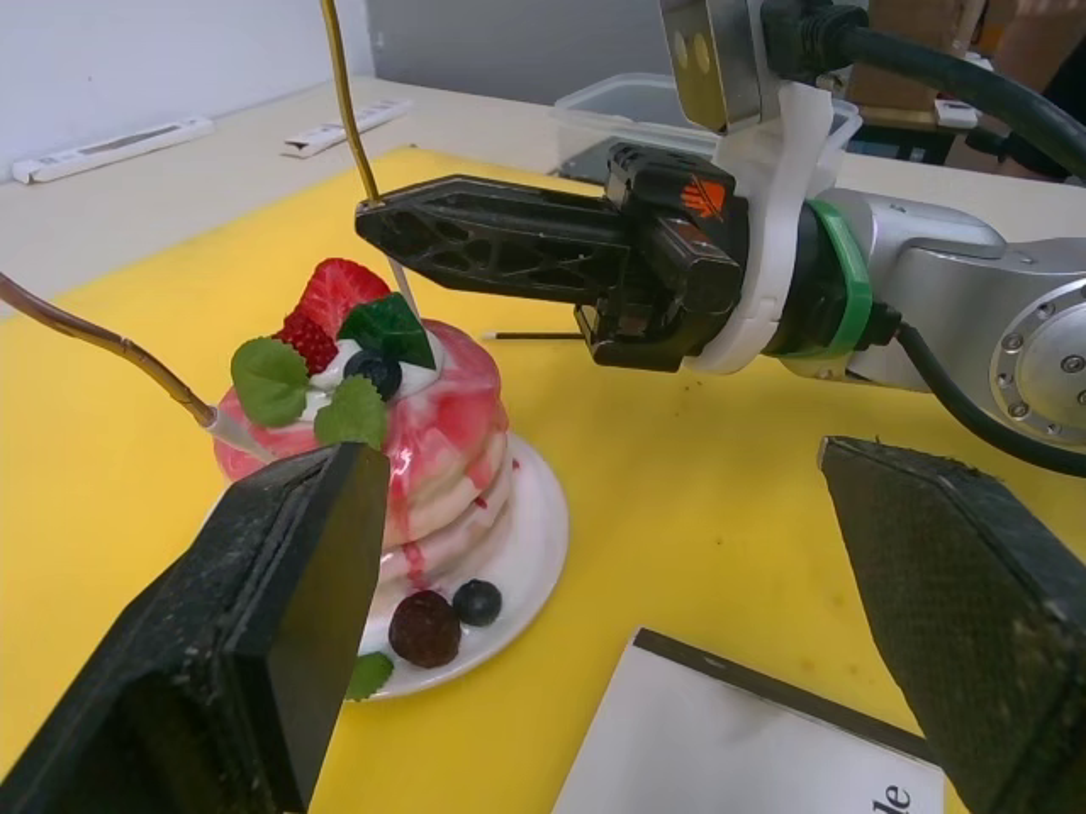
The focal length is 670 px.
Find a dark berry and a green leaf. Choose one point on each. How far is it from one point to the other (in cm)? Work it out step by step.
Dark berry: pixel (477, 602), depth: about 19.9 cm
Green leaf: pixel (268, 373), depth: about 17.5 cm
Offset across the image: about 8.5 cm
Depth offset = 19.9 - 17.5 = 2.4 cm
Total distance = sqrt(offset across the image^2 + depth offset^2) = sqrt(8.5^2 + 2.4^2) = 8.8 cm
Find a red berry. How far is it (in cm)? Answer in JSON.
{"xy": [302, 334], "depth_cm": 17.9}
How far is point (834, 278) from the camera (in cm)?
18.9
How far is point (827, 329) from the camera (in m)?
0.192
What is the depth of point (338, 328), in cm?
19.3
